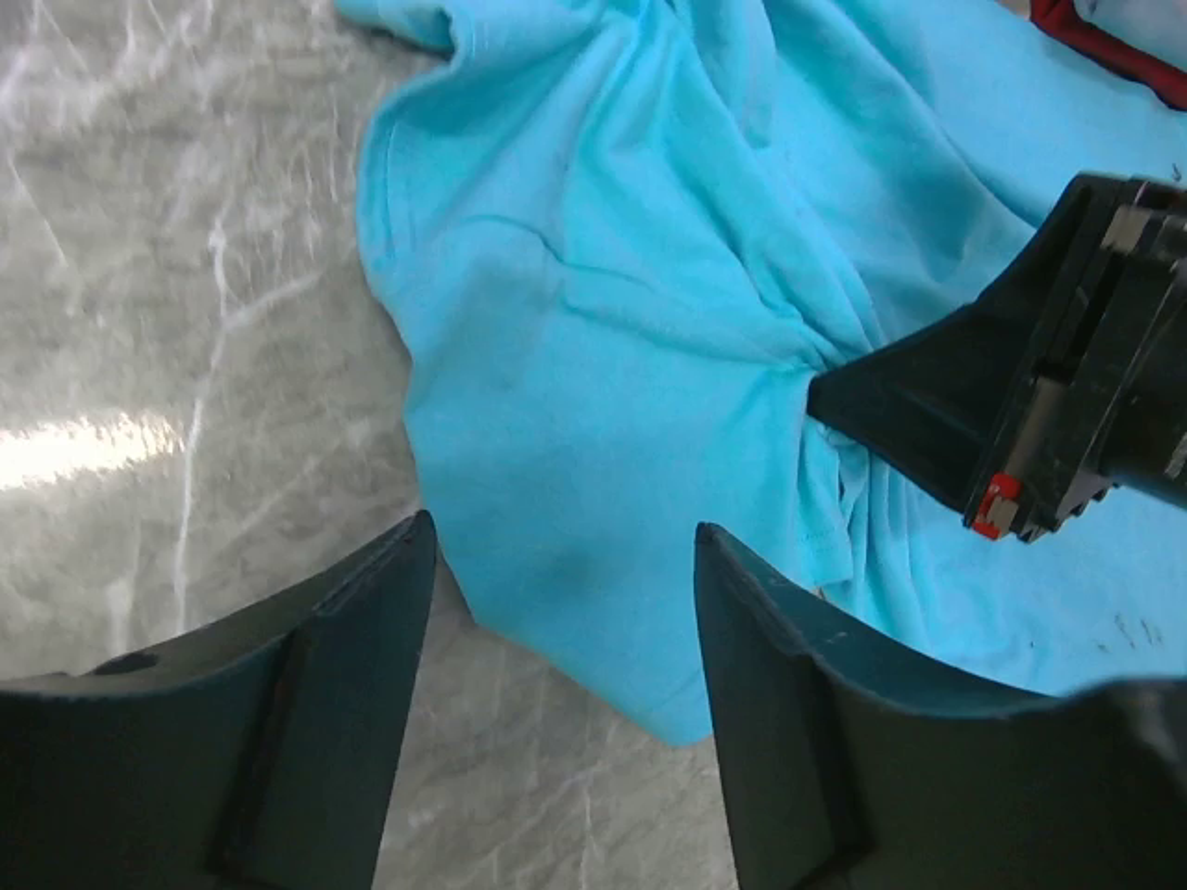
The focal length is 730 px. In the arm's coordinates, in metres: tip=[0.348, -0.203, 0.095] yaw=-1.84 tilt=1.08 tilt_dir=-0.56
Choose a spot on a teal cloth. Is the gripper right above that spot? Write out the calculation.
Teal cloth: pixel (640, 214)
Spot straight below the gripper: (454, 537)
Gap right in the picture ≈ 0.059 m
Gap up in the picture ≈ 0.112 m
Picture right, in the arm's axes = (cos(yaw), sin(yaw)) = (cos(-1.84), sin(-1.84)) = (-0.266, -0.964)
Picture up, in the arm's axes = (-sin(yaw), cos(yaw)) = (0.964, -0.266)
Move = gap right × picture right + gap up × picture up = 0.059 × (-0.266, -0.964) + 0.112 × (0.964, -0.266) = (0.092, -0.087) m
New position = tip + move = (0.348, -0.203) + (0.092, -0.087) = (0.440, -0.290) m
Distance to move = √(0.092² + (-0.087)²) = 0.127 m
Lined up (within 0.02 m)? 0.127 ≥ 0.02, so no
